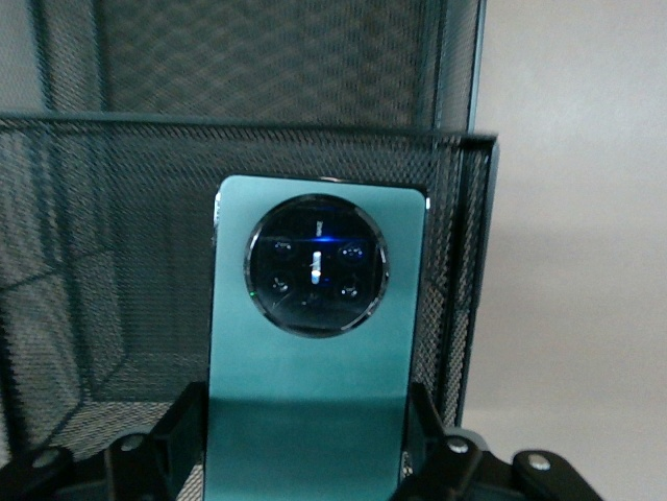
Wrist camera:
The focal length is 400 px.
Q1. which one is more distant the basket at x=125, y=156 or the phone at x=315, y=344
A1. The basket

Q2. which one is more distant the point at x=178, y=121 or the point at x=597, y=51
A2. The point at x=597, y=51

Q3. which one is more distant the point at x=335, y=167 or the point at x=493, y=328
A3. The point at x=493, y=328

